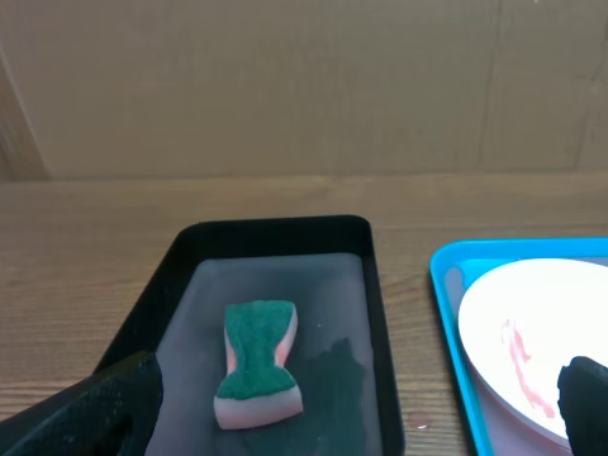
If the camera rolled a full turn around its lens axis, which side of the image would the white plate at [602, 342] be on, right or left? right
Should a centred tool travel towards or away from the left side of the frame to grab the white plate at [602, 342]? away from
